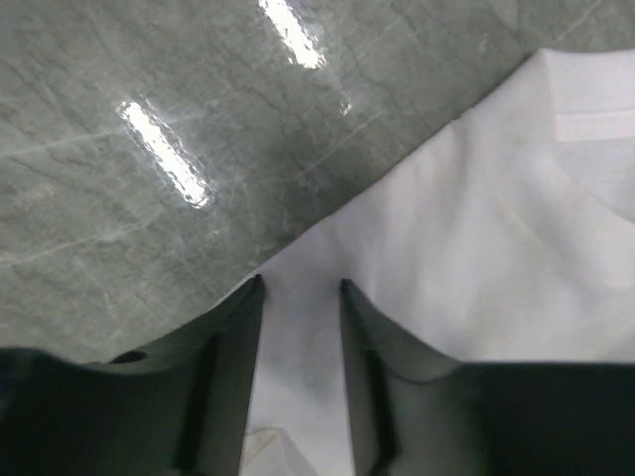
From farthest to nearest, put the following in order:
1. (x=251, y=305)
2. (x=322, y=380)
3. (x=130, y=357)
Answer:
(x=322, y=380), (x=251, y=305), (x=130, y=357)

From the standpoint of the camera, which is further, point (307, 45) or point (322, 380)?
point (322, 380)

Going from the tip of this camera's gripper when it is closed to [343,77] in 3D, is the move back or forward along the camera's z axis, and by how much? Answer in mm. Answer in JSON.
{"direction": "back", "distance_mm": 19}

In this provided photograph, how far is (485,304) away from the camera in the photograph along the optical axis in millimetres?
162

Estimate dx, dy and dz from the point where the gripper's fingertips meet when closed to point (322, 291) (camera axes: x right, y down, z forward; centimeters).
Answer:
(0.9, 0.3, 0.6)

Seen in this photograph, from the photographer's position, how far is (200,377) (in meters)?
0.070

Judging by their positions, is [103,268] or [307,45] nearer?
[307,45]

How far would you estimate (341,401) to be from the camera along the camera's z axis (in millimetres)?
174

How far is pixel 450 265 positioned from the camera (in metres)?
0.155

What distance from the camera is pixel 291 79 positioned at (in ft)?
0.426

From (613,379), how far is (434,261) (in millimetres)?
124

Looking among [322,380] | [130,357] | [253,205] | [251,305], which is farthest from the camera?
[322,380]

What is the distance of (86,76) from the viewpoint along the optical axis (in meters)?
0.126

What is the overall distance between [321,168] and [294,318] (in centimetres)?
6.2

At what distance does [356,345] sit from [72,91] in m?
0.123

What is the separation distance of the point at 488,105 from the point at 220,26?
9.4cm

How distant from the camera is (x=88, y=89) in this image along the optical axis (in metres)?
0.128

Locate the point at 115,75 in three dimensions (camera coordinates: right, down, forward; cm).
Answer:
(-6.6, -5.4, 12.7)

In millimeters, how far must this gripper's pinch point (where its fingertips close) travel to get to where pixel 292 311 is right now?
15

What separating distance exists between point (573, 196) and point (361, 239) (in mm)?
83

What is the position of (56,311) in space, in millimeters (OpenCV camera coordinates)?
(-104, 29, 154)

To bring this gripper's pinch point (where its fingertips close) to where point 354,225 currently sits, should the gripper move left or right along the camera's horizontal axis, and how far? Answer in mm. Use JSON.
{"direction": "right", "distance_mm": 21}

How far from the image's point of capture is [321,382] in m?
0.171

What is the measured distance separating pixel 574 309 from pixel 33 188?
0.219 meters

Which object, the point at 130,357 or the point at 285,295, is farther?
the point at 285,295

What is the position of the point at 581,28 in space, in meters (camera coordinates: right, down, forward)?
(0.089, -0.071, 0.129)

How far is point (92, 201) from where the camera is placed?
14.0cm
